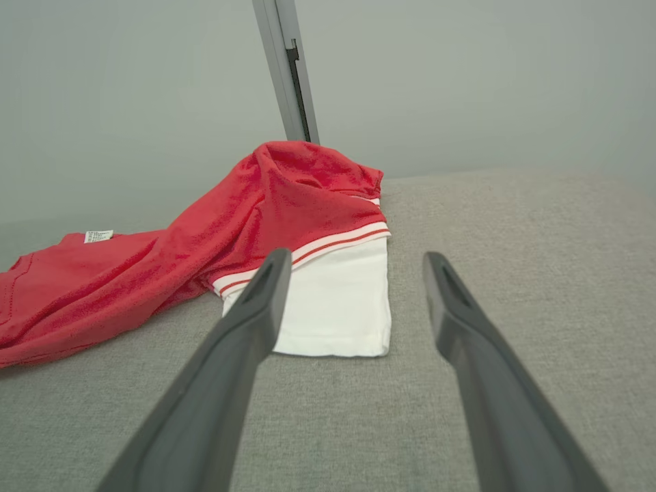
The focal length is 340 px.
please estimate depth for pixel (374, 182)
(in centimetres)
Answer:
34.3 cm or so.
Need depth of pixel (492, 250) from the camera. (in centimetres)
Answer:
Estimated at 27.6 cm.
Could you tell me how far apart pixel (374, 182) and pixel (131, 391) really are? (in centimetres)
Answer:
That's roughly 26.5 cm.
If I'm looking through this camera, how far away is pixel (92, 87)? (in centimetres)
Answer:
It's roughly 67.4 cm from the lens.
Roughly how far is pixel (528, 236) from pixel (310, 360) in the actual scene? (in centimetres)
Answer:
Close to 22.0 cm.
Which of pixel (528, 236) and pixel (327, 63) is at the greater distance from the camera?
Answer:
Pixel (327, 63) lies farther out.
Distance between pixel (492, 250) and pixel (92, 87) please
(in centimetres)
Answer:
78.4 cm or so.
Tell me the distance from the camera to pixel (310, 360). (in centimetres)
Answer:
It's about 22.1 cm away.
